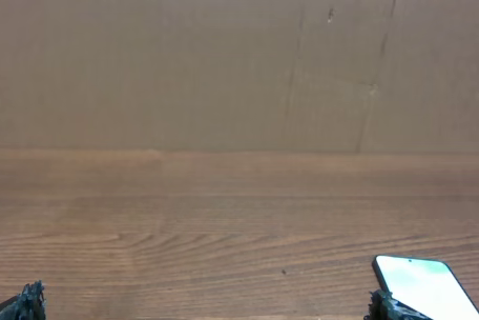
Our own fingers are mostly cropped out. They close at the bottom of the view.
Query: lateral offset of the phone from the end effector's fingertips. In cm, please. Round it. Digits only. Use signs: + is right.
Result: 21
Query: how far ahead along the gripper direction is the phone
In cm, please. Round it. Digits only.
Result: 19
